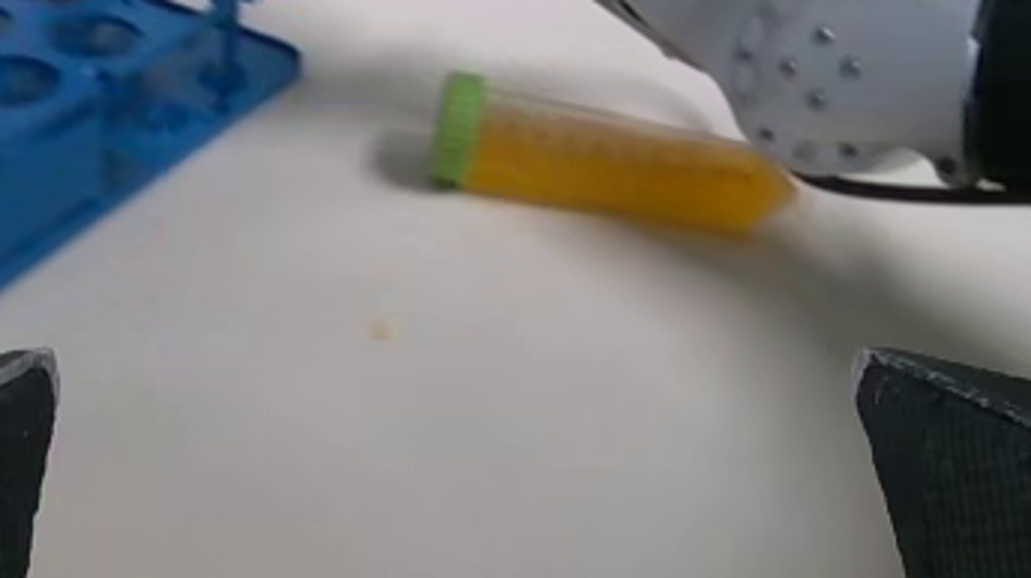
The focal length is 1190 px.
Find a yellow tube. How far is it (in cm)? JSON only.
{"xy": [516, 148], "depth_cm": 36.3}
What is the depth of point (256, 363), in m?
0.294
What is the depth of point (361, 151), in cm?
38.2
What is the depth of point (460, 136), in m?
0.362
